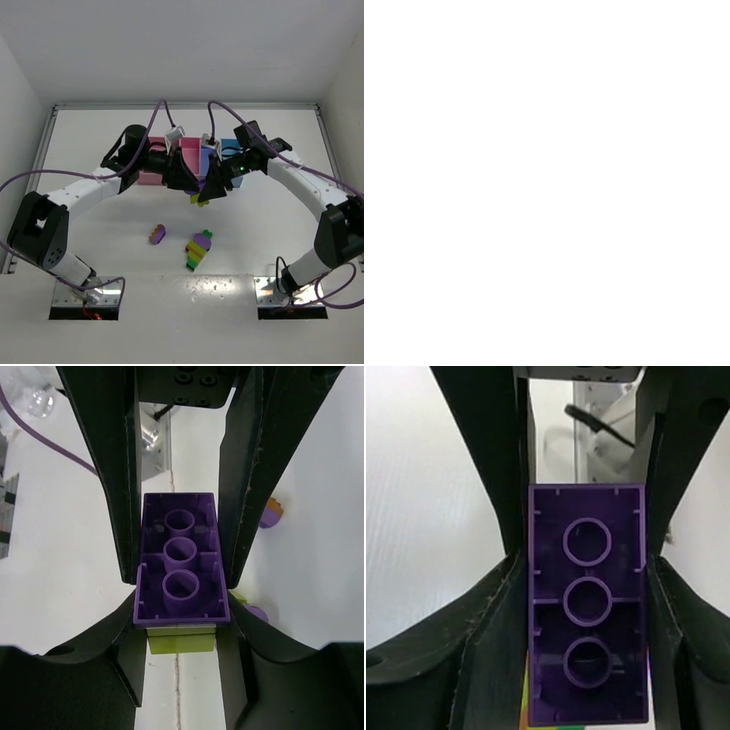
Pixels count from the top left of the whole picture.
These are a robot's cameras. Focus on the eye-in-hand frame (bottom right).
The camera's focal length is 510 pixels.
How far off is the point at (724, 640) from whoever took this picture in centimetres? I'd say 8.2 cm.
closest to cam between the purple lego at (588, 620) and the point at (459, 559)? The purple lego at (588, 620) is closest.
Ranking the point at (472, 412) and the point at (443, 449) by distance from the camera, which comes out farther? It's the point at (443, 449).
